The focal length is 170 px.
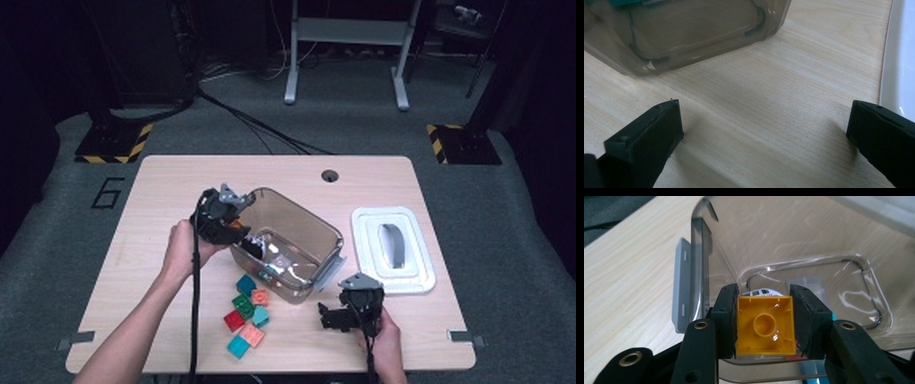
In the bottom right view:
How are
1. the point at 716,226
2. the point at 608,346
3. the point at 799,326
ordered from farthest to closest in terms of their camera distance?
the point at 608,346 > the point at 716,226 > the point at 799,326

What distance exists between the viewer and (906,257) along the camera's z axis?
0.251m

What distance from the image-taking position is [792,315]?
0.095 meters

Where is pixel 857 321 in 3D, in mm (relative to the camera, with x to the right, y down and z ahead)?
(144, 42, 225)

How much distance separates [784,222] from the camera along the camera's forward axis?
0.295 m

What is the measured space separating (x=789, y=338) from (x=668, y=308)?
22.2 cm

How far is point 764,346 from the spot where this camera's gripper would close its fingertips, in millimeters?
31

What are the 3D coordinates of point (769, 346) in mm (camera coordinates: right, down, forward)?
(11, 31, 92)

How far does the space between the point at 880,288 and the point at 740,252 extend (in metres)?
0.214

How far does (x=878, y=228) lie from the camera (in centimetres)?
27.3

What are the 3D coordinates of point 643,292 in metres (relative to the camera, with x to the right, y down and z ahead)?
(-0.172, 0.004, 0.273)

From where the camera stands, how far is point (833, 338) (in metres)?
0.070

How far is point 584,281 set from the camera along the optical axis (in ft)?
0.965

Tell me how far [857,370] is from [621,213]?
166.4 centimetres

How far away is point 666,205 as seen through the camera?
344mm

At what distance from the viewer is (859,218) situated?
11.17 inches

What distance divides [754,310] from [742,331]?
0.043 feet

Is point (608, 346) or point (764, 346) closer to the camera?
point (764, 346)

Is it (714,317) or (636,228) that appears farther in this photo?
(636,228)

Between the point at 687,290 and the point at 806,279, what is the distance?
17.5 cm

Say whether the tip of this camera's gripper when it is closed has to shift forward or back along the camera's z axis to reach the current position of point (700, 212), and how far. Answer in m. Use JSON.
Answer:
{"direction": "forward", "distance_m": 0.036}

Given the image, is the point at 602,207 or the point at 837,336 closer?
the point at 837,336

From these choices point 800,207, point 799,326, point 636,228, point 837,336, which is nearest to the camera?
point 837,336

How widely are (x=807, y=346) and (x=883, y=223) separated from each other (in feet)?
0.998

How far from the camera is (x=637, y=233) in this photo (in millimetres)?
323

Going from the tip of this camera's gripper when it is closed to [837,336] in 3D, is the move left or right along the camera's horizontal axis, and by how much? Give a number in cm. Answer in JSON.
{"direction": "right", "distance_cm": 2.5}

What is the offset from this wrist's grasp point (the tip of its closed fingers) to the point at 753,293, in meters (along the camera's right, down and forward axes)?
(-0.004, -0.003, 0.101)
